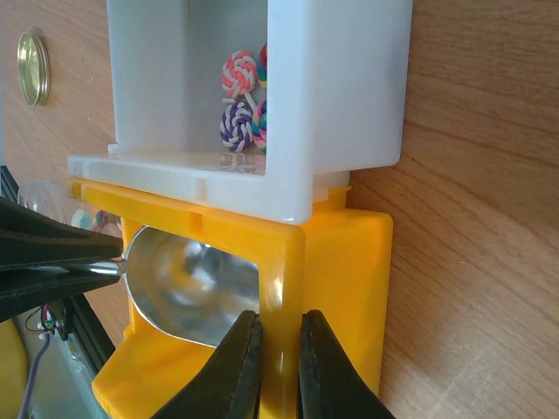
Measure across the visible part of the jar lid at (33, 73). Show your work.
Physical size: about 8.3 cm
Opposite edges: (30, 35), (37, 105)
Apparent size = sqrt((37 - 30)^2 + (105 - 35)^2) = 70 px
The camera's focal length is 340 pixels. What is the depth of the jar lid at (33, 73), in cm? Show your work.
Depth = focal length * physical size / apparent size = 340 * 8.3 / 70 = 40.3 cm
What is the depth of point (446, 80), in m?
0.120
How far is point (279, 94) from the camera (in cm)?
7.4
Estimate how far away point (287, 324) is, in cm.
7.7
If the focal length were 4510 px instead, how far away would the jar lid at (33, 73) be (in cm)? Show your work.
Depth = focal length * physical size / apparent size = 4510 * 8.3 / 70 = 534.8 cm
